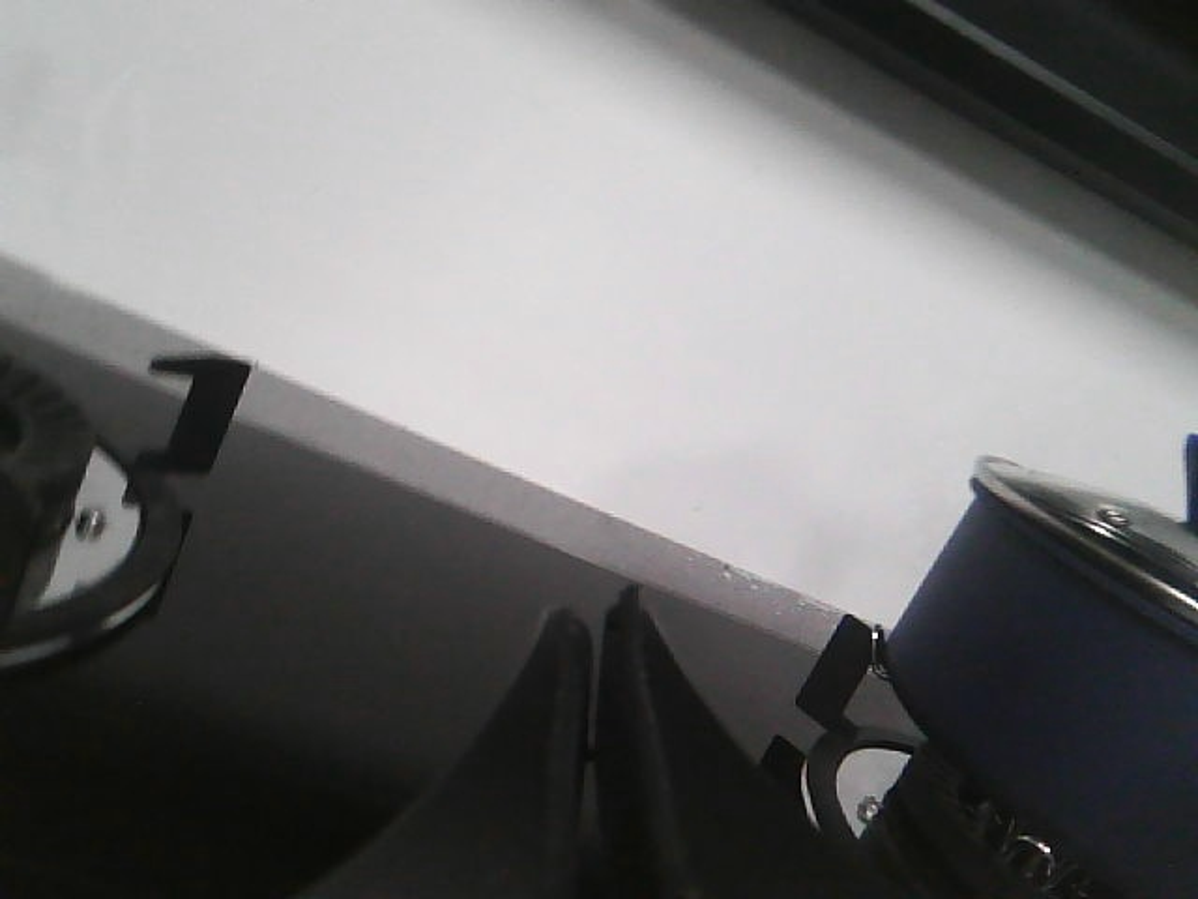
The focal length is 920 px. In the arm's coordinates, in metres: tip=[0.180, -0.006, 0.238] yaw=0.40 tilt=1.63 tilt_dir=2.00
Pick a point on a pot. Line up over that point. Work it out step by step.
Pot: at (1067, 656)
Where the gripper would land: below the picture
Offset right in the picture ≈ 0.175 m
Offset up in the picture ≈ 0.154 m
Picture right, in the arm's axes = (cos(yaw), sin(yaw)) = (cos(0.40), sin(0.40)) = (0.921, 0.389)
Picture up, in the arm's axes = (-sin(yaw), cos(yaw)) = (-0.389, 0.921)
Move = offset right × picture right + offset up × picture up = 0.175 × (0.921, 0.389) + 0.154 × (-0.389, 0.921) = (0.101, 0.210) m
Target = tip + move = (0.180, -0.006) + (0.101, 0.210) = (0.281, 0.204) m
Distance to move = √(0.101² + 0.210²) = 0.233 m
Lined up to begin with (within 0.02 m)? 0.233 ≥ 0.02, so no
